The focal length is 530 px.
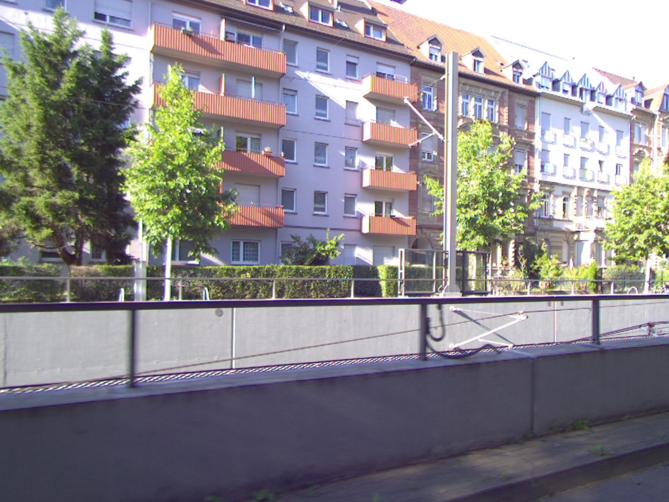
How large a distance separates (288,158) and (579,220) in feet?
89.8

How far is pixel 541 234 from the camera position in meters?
43.0

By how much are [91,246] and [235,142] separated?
12765 millimetres

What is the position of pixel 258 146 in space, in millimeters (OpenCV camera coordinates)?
(-4392, -5830, 31241)

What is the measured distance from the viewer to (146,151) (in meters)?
19.3

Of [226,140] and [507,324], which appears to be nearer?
[507,324]

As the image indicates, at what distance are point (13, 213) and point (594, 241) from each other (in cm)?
4087

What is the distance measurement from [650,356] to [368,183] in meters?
30.5

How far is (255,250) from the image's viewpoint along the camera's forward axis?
31.4 m

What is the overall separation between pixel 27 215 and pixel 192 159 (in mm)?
7097

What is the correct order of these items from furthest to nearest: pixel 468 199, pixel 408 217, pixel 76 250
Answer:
pixel 408 217
pixel 468 199
pixel 76 250

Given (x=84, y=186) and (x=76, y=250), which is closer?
(x=84, y=186)

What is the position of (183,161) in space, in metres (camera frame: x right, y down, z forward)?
(-5.18, -2.94, 18.59)

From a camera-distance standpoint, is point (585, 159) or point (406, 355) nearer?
point (406, 355)

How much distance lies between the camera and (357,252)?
34.5 metres

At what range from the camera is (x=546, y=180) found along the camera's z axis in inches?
1697

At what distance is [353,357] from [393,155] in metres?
25.2

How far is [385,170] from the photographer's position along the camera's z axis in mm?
34428

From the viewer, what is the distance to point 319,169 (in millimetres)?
33282

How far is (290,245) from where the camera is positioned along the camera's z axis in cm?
3243

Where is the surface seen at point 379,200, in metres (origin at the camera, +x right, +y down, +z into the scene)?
(3.30, -3.51, 38.86)

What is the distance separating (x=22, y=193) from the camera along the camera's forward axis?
2066 cm

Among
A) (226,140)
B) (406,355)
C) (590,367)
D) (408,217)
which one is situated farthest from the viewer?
(408,217)
